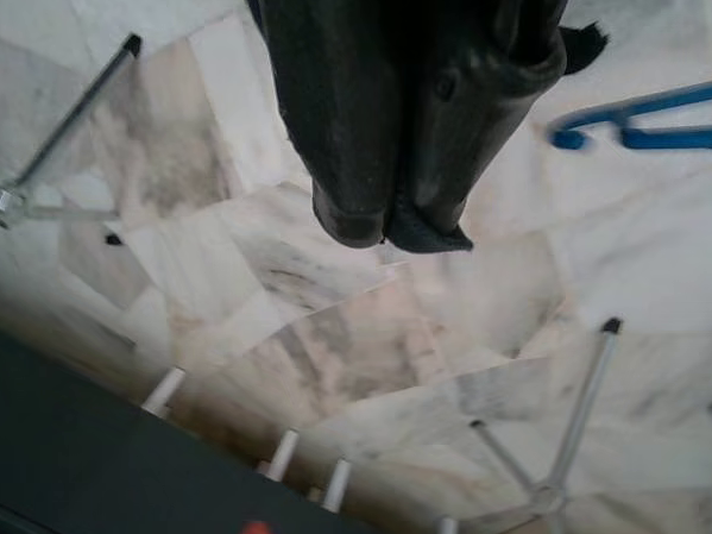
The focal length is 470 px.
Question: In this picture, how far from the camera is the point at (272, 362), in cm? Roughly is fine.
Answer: 124 centimetres

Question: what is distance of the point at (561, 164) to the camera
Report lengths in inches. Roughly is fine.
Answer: 31 inches

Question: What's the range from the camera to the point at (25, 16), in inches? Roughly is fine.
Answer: 35 inches

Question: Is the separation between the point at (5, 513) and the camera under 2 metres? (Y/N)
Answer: Y

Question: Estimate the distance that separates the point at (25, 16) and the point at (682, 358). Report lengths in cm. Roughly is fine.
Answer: 140 centimetres

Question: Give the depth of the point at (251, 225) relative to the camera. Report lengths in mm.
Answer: 1008 millimetres

